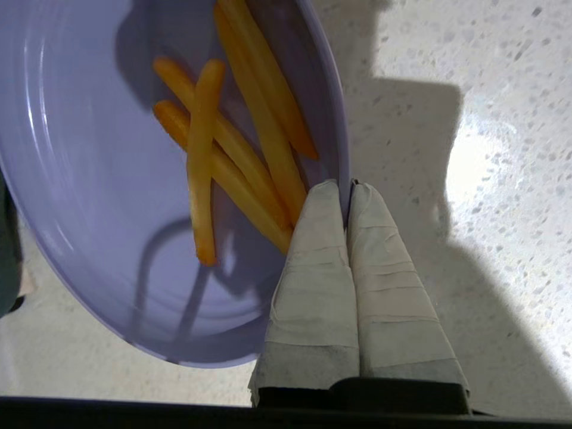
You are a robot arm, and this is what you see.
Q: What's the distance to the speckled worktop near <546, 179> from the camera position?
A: 6.9 inches.
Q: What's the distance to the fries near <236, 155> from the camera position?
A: 6.8 inches.
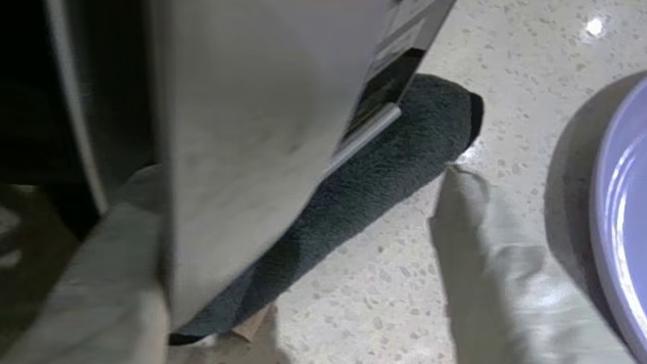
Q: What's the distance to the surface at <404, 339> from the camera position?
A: 9.5 inches.
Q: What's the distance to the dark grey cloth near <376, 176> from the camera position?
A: 9.7 inches.
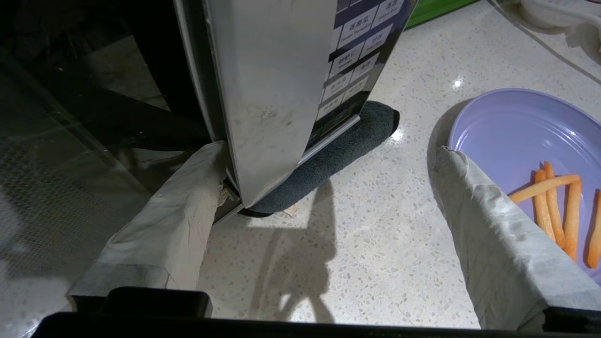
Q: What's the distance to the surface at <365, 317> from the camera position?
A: 8.9 inches.
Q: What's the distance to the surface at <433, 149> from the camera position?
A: 11.6 inches.
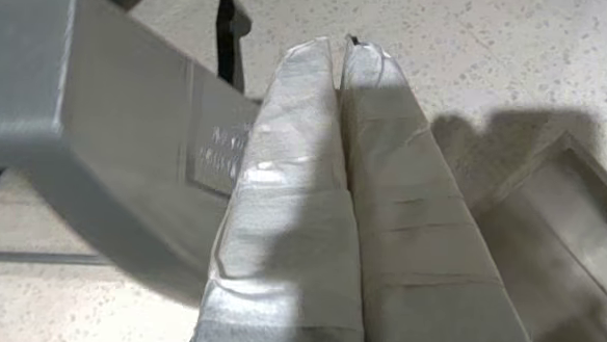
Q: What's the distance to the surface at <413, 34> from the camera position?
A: 15.5 inches.
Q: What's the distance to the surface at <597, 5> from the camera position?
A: 14.1 inches.
